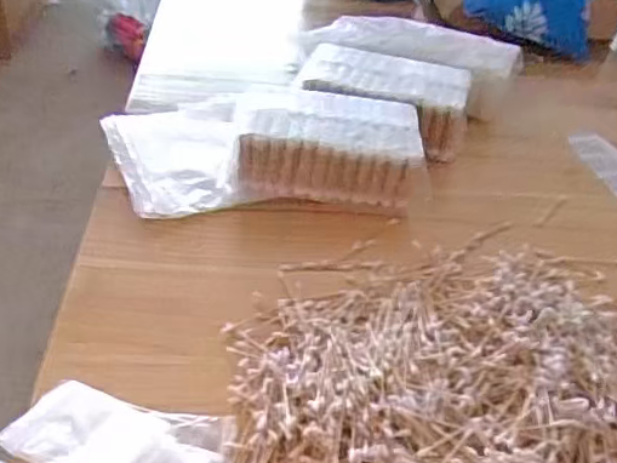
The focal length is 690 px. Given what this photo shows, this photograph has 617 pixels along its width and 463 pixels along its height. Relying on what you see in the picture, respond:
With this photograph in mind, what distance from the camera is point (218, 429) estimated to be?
523mm

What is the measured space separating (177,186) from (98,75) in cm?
150.6

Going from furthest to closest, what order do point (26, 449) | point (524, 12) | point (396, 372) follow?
point (524, 12), point (396, 372), point (26, 449)

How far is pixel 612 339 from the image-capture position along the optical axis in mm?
586

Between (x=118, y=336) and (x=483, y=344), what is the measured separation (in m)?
0.305

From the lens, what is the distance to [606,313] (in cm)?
60.5

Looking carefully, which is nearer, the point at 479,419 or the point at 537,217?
the point at 479,419

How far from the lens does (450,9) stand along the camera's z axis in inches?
40.92

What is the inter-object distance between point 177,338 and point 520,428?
0.942 ft

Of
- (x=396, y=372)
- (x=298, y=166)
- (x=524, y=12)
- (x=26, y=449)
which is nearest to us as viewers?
(x=26, y=449)

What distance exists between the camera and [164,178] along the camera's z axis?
73.2 centimetres

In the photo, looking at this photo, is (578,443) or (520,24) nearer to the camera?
(578,443)

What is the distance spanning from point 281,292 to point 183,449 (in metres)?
0.179

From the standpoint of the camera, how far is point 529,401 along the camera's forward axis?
520 mm

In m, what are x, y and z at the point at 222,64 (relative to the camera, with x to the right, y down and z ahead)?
(-0.119, -0.232, 0.967)

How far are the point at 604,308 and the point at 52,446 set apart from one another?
1.529ft

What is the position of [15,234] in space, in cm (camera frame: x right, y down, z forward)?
(-58.7, 0.6, 140.7)

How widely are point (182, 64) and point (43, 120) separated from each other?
974 millimetres

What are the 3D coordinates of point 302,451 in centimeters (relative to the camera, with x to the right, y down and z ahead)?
(-0.4, 15.8, 49.9)

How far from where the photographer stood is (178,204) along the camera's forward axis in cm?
70.1

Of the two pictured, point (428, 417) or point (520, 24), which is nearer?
point (428, 417)

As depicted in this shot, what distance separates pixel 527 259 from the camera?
2.239 ft

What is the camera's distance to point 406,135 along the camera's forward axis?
71.5cm
